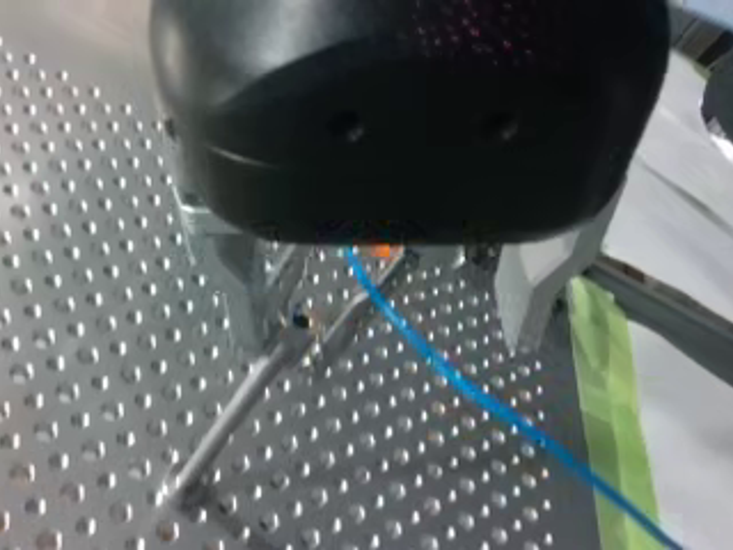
Input: the camera and the point at (120, 129) less than 30 centimetres apart? Return a boolean.
Output: False
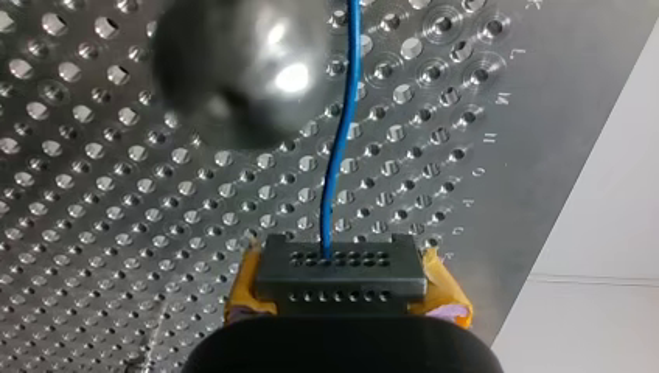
Input: the camera and the point at (459, 33) less than 8 centimetres apart? Return a boolean.
Output: False
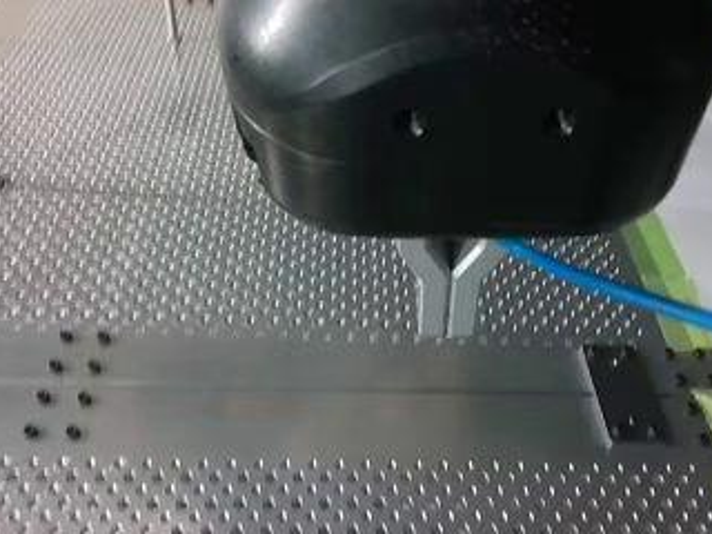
Input: the camera and the point at (450, 348) less than 40 centimetres apart? Return a boolean.
Output: False
